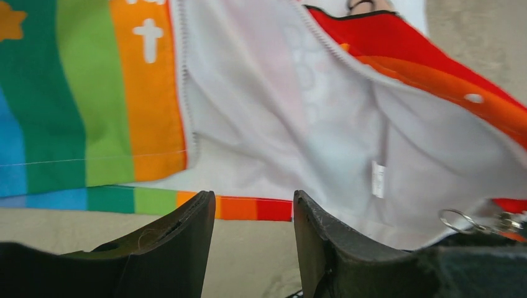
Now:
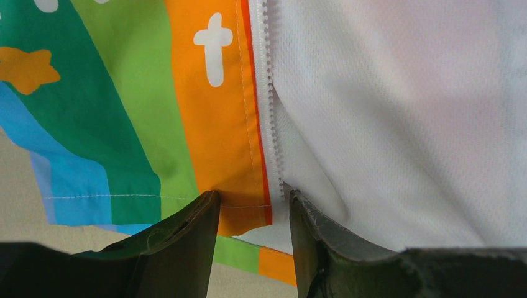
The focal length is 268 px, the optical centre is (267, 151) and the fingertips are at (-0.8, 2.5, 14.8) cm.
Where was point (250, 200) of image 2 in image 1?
[171, 147]
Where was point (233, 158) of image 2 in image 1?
[161, 113]
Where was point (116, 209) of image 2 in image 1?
[32, 177]
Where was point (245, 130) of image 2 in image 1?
[167, 95]
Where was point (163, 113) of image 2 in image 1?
[106, 80]
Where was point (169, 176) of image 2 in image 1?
[98, 138]
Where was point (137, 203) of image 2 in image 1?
[58, 169]
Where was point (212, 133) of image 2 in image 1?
[146, 96]
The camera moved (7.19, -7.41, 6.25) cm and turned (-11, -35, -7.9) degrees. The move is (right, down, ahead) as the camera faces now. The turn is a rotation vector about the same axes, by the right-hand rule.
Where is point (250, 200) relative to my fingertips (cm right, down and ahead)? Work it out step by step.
Match in image 1: (171, 147)
Lens distortion: small
Corrected for the turn = (171, 147) rotated by (11, 35, 7.9) degrees = (345, 92)
Disparity in y = 92 - 200 = -108 px
Pixels from centre = 92 - 151 = -59 px
Depth = (focal length * move down - pixels from centre * move ahead) / disparity = (268 * (-7.41) - (-59) * 6.25) / (-108) = (-1985.88 - (-368.75)) / (-108) = -1617.13 / (-108) = 15.0 cm
Right of the camera = (x - centre x) * depth / focal length = (250 - 267) * 15.0 / 268 = -1.0 cm
Down from the camera = (y - centre y) * depth / focal length = (200 - 151) * 15.0 / 268 = 2.7 cm
From the fingertips = (right, down, depth) - fingertips = (-1.0, 2.7, 15.0) - (-0.8, 2.5, 14.8) = (-0.2, 0.2, 0.2) cm
Between the fingers? yes
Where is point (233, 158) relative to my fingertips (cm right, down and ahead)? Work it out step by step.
Match in image 1: (161, 113)
Lens distortion: small
Corrected for the turn = (161, 113) rotated by (11, 35, 7.9) degrees = (340, 57)
Disparity in x = 340 - 233 = 107 px
Pixels from centre = 340 - 267 = 73 px
Depth = (focal length * move right - pixels from centre * move ahead) / disparity = (268 * 7.19 - 73 * 6.25) / 107 = (1926.92 - 456.25) / 107 = 1470.67 / 107 = 13.7 cm
Right of the camera = (x - centre x) * depth / focal length = (233 - 267) * 13.7 / 268 = -1.7 cm
Down from the camera = (y - centre y) * depth / focal length = (158 - 151) * 13.7 / 268 = 0.4 cm
From the fingertips = (right, down, depth) - fingertips = (-1.7, 0.4, 13.7) - (-0.8, 2.5, 14.8) = (-0.9, -2.1, -1.1) cm
Between the fingers? no
